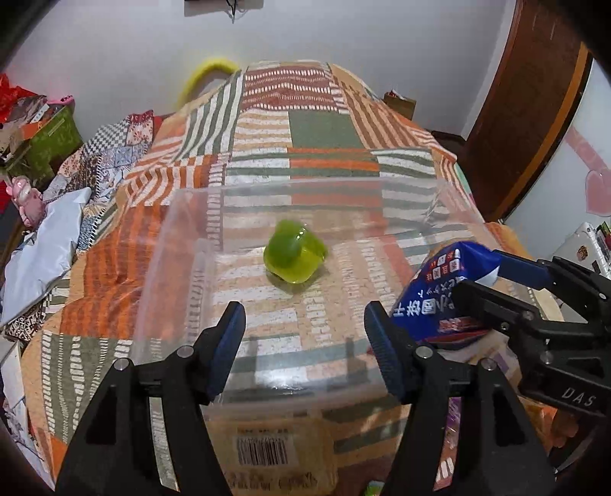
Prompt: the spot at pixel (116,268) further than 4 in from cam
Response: Yes.

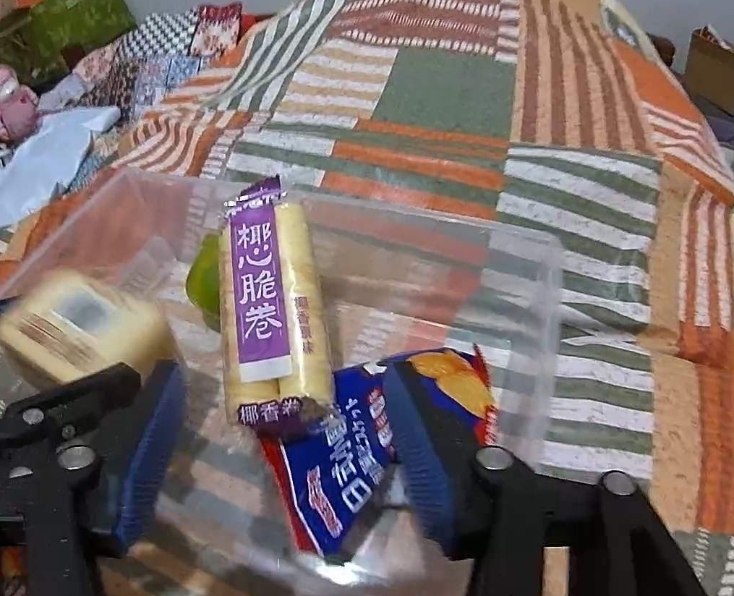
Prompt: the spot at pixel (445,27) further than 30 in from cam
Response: No.

